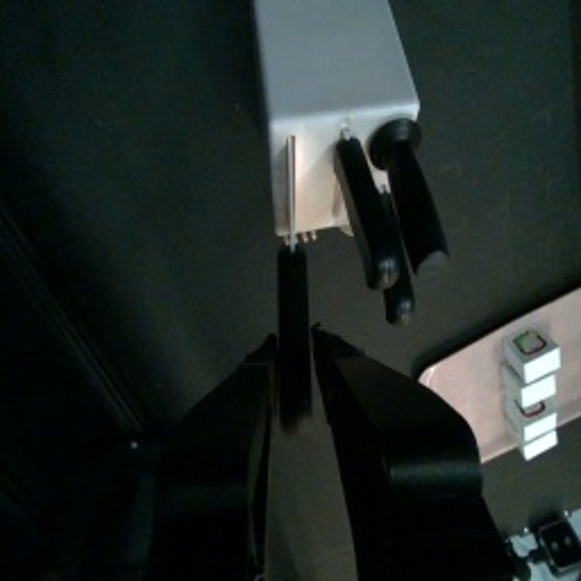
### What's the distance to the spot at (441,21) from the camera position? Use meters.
About 0.254 m

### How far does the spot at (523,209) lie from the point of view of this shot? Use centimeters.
About 31.5 cm

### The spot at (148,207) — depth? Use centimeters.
About 29.3 cm

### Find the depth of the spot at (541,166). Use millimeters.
About 301 mm

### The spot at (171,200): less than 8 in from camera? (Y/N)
N

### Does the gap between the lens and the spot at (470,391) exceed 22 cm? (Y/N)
Y

